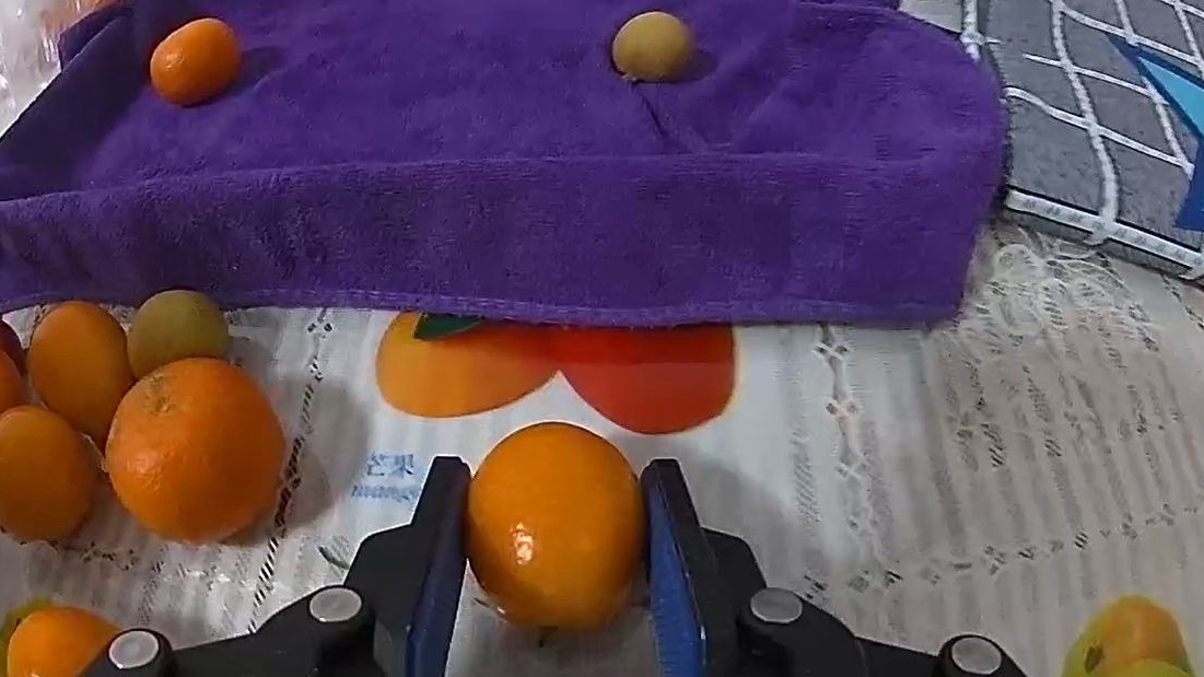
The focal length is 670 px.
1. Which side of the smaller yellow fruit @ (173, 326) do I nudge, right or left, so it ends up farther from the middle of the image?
right
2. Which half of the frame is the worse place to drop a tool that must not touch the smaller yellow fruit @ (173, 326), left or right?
left
